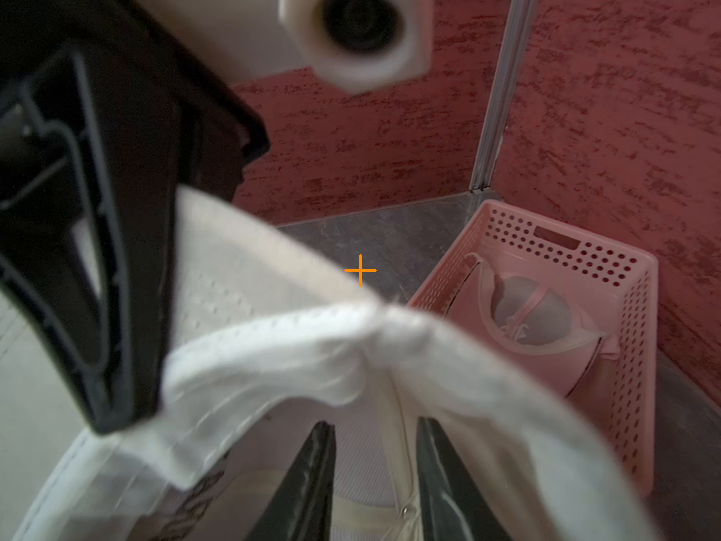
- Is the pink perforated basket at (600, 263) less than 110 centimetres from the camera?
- yep
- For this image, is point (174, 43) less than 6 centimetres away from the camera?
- nope
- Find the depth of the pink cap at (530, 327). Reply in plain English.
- The photo places the pink cap at (530, 327) at a depth of 42.7 centimetres.
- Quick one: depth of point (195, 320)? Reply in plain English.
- Relative to the camera, point (195, 320) sits at a depth of 7.3 centimetres.
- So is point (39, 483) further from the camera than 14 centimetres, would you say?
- nope
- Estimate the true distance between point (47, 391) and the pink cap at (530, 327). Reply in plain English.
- The segment joining point (47, 391) and the pink cap at (530, 327) has a length of 47.6 centimetres.
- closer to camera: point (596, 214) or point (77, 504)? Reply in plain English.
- The nearer to the camera, of point (596, 214) and point (77, 504), is point (77, 504).
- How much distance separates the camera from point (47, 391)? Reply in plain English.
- In camera coordinates, point (47, 391) has a depth of 8.5 centimetres.
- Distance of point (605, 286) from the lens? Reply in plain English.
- The photo places point (605, 286) at a depth of 47.1 centimetres.
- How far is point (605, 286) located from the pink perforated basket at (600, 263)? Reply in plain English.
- The vector from point (605, 286) to the pink perforated basket at (600, 263) has a length of 3.9 centimetres.
